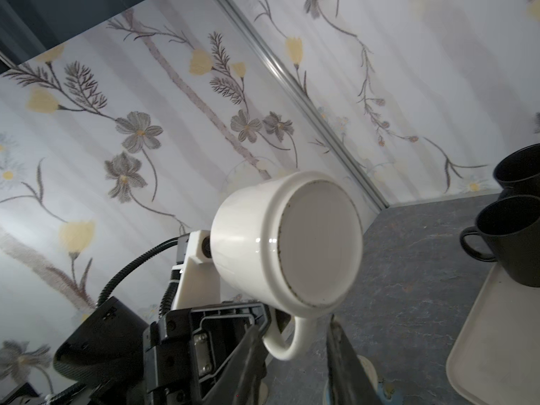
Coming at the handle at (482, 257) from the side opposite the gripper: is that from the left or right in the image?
right
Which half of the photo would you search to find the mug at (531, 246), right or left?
right
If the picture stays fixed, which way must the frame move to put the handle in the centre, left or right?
right
